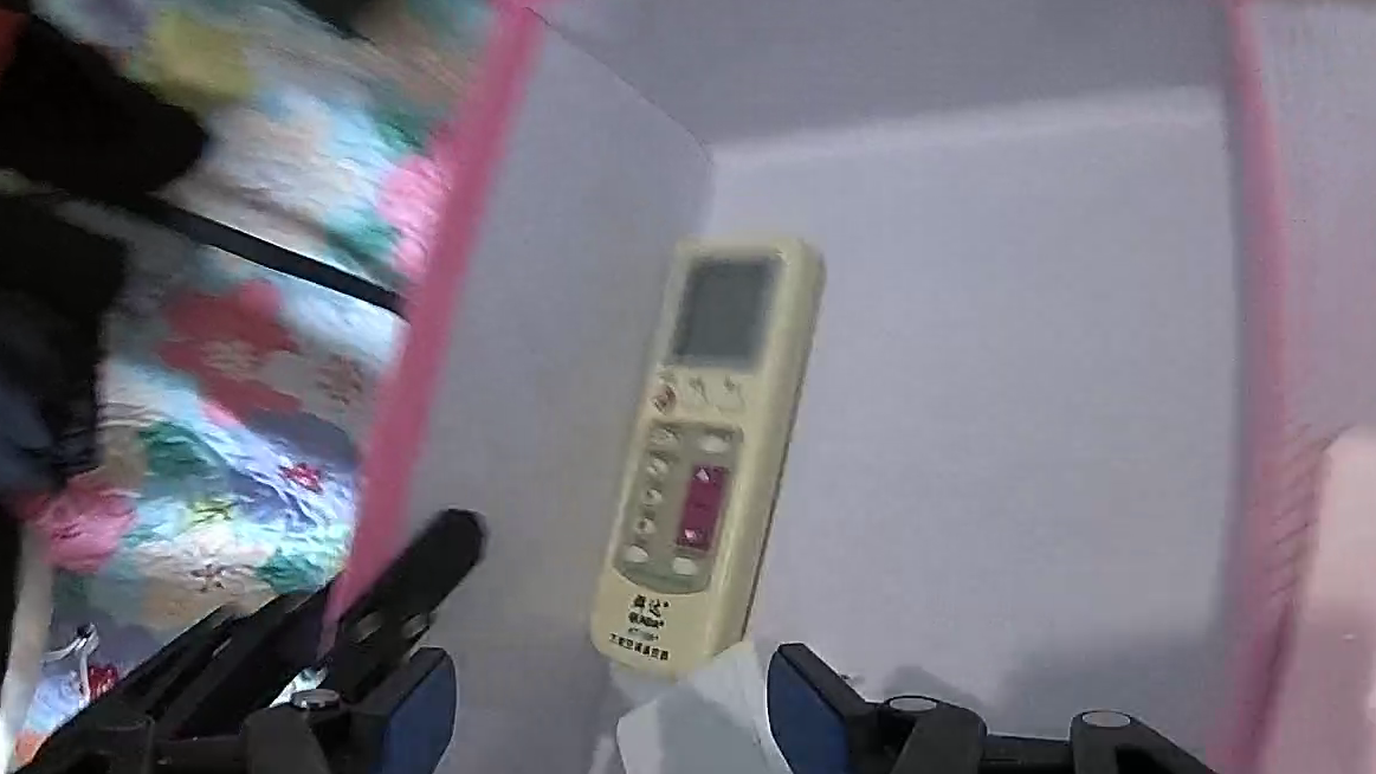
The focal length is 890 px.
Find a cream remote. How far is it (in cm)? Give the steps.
Pixel: (740, 301)
Endpoints: (656, 670), (756, 241)
Apparent span = √((756 - 656)² + (670 - 241)²) = 441 px
True span ≈ 13.7 cm
Distance from the camera = focal length · true span / apparent span = 890 · 13.7 / 441 = 27.6 cm
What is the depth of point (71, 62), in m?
0.470
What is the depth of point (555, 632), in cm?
27.2
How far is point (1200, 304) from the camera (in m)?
0.185
